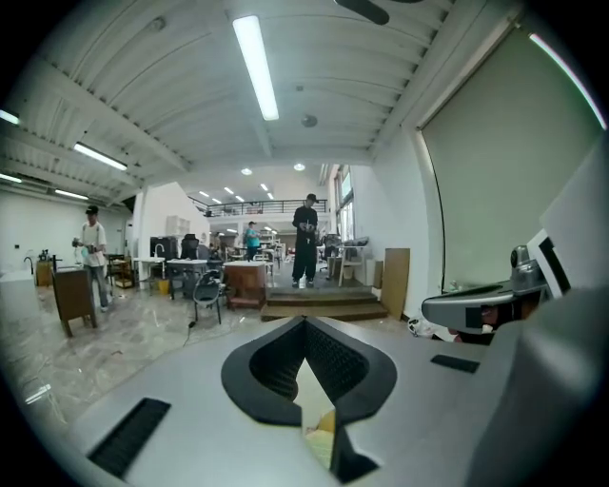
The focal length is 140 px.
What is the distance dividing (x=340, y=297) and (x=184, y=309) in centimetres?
259.9

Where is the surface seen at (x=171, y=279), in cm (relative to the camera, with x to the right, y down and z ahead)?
(-263.7, 68.4, 221.9)

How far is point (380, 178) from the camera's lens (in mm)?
2267

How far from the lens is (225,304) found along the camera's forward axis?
7.431 feet

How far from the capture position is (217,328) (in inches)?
59.11

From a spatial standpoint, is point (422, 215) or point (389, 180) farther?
point (389, 180)

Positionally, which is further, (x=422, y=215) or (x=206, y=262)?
(x=206, y=262)

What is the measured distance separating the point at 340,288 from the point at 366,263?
2.184ft

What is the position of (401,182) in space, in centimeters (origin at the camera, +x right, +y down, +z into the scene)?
(132.5, -86.5, 168.2)

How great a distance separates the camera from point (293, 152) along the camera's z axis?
236.7cm

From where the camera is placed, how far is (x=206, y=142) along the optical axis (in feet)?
6.243

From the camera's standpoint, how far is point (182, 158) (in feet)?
7.007

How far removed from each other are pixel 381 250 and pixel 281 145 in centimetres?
260.7

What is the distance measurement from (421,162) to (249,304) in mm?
3119

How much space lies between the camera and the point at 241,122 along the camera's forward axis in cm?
163.0

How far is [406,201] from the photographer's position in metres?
1.615

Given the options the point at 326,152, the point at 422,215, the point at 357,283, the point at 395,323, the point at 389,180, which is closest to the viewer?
the point at 422,215

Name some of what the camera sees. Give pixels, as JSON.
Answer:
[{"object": "person", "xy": [306, 238]}]
